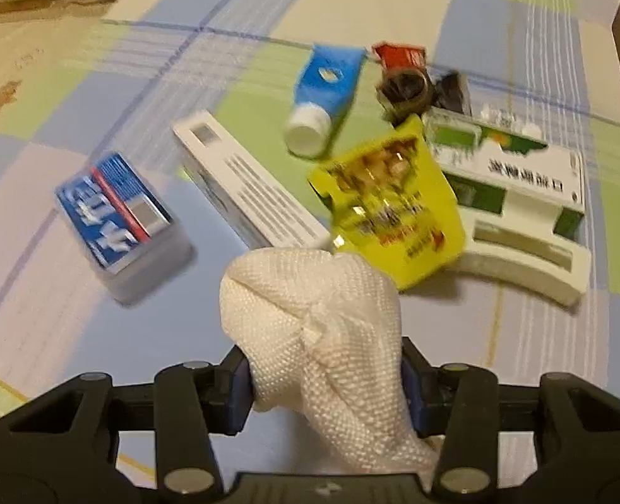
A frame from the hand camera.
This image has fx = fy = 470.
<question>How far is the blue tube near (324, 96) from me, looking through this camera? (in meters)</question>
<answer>0.317 m or so.</answer>
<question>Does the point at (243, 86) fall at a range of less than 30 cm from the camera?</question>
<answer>Nope</answer>
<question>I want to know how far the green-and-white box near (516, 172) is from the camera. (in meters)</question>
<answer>Close to 0.265 m.</answer>
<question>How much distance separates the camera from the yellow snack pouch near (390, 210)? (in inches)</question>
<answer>It's 10.0 in away.</answer>
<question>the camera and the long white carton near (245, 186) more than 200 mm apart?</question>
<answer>Yep</answer>
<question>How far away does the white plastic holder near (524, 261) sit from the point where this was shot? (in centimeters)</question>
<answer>Estimated at 23.5 cm.</answer>
